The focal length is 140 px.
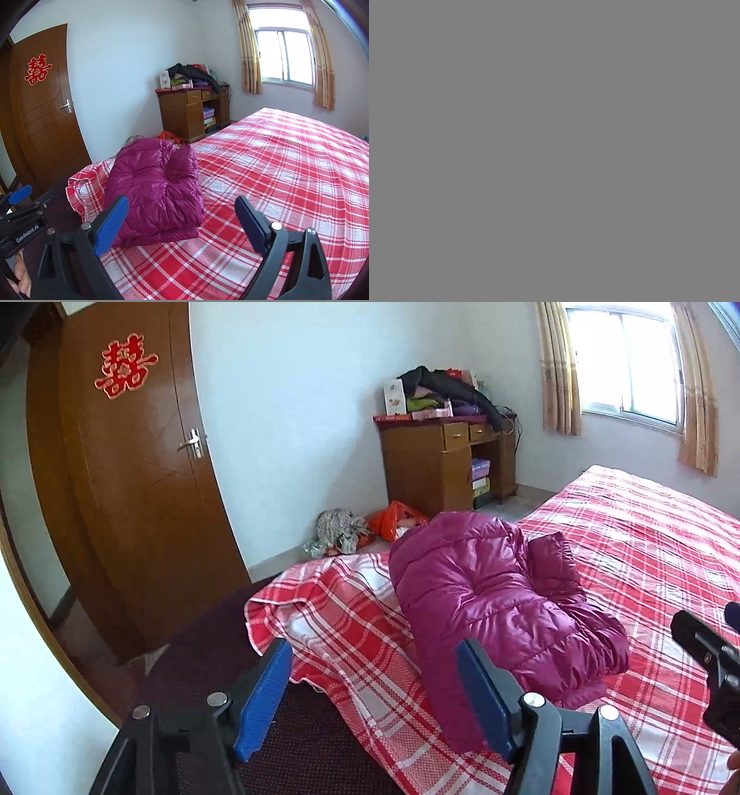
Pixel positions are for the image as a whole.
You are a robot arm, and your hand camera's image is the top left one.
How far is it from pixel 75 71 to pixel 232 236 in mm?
1927

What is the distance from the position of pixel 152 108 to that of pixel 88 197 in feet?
5.977

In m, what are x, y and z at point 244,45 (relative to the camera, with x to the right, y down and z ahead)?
(1.029, -1.781, 1.533)

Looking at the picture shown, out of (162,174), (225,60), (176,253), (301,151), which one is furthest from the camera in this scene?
(225,60)

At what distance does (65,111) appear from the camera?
1048 mm

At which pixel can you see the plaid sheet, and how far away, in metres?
(276, 166), 0.410 metres

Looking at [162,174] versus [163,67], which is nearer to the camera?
[162,174]

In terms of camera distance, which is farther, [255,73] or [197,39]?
[197,39]

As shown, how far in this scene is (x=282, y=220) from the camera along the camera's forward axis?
0.236m

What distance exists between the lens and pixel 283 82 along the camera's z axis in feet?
4.933

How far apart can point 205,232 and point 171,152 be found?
0.215 meters

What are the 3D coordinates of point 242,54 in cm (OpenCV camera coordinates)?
(99.3, -165.1, 165.2)

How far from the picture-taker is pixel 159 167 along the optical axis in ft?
1.092

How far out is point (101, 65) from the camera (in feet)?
4.111

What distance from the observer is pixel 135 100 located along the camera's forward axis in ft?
5.732

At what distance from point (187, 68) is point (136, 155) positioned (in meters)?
1.964

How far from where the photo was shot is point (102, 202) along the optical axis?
33.5cm

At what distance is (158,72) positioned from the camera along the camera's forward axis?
1820 millimetres
